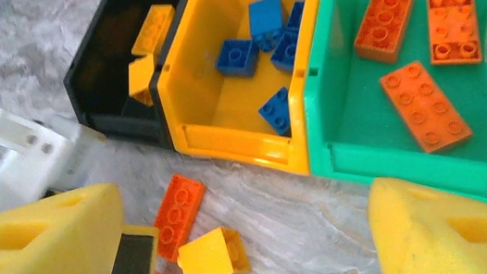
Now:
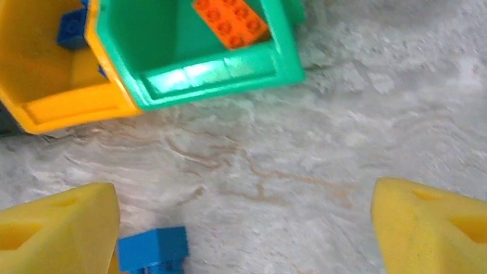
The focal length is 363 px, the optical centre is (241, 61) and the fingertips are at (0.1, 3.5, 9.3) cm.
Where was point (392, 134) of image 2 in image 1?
out of view
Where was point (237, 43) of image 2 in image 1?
[433, 140]
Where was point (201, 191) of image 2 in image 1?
out of view
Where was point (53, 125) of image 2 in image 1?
[204, 152]
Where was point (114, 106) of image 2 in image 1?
[281, 161]
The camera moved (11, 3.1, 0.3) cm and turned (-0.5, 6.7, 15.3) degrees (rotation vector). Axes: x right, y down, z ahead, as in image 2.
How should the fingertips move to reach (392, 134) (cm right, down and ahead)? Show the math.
Match in image 1: out of view, so can't triangulate
Depth ≈ 20.9 cm
Right of the camera = (x - centre x) * depth / focal length = (392 - 241) * 20.9 / 363 = 8.7 cm
Down from the camera = (y - centre y) * depth / focal length = (134 - 61) * 20.9 / 363 = 4.2 cm
From the fingertips = (right, down, depth) - fingertips = (8.7, 4.2, 20.9) - (0.1, 3.5, 9.3) = (8.6, 0.7, 11.6) cm
Between the fingers? no
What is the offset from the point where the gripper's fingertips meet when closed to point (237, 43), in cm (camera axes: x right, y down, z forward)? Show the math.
Match in image 1: (433, 140)
Lens distortion: small
Without the rotation = (433, 140) rotated by (0.5, -6.7, -15.3) degrees = (394, 88)
Shift in x = 394 - 237 = 157 px
Pixels from centre = 394 - 241 = 153 px
Depth = (focal length * move right - pixels from centre * move ahead) / shift = (363 * 11 - 153 * 0.3) / 157 = (3993 - 45.9) / 157 = 3947.1 / 157 = 25.1 cm
Right of the camera = (x - centre x) * depth / focal length = (237 - 241) * 25.1 / 363 = -0.3 cm
Down from the camera = (y - centre y) * depth / focal length = (43 - 61) * 25.1 / 363 = -1.2 cm
From the fingertips = (right, down, depth) - fingertips = (-0.3, -1.2, 25.1) - (0.1, 3.5, 9.3) = (-0.4, -4.7, 15.8) cm
Between the fingers? no
